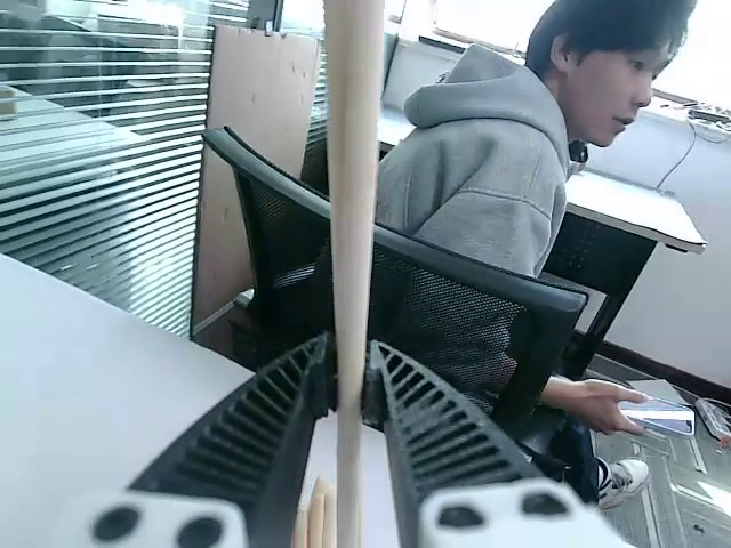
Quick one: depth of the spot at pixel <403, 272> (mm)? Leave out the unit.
536
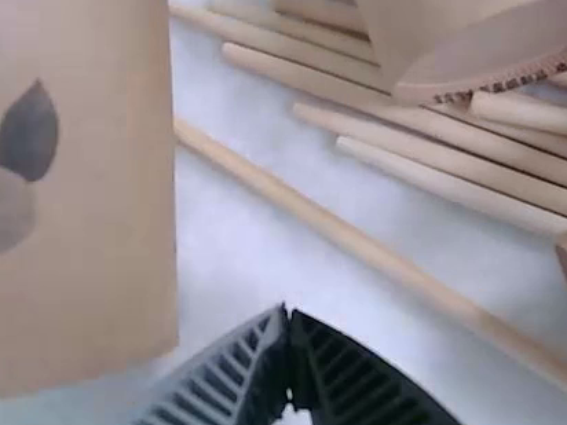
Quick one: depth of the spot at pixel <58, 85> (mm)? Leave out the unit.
112
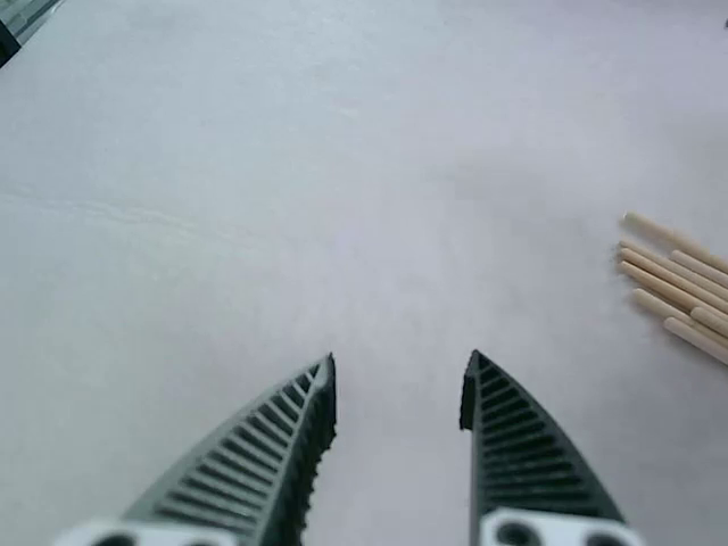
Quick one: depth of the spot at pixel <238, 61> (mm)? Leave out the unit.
302
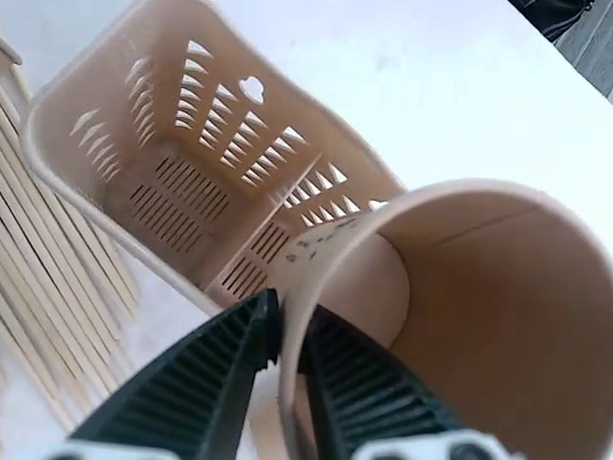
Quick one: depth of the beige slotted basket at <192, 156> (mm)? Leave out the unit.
301
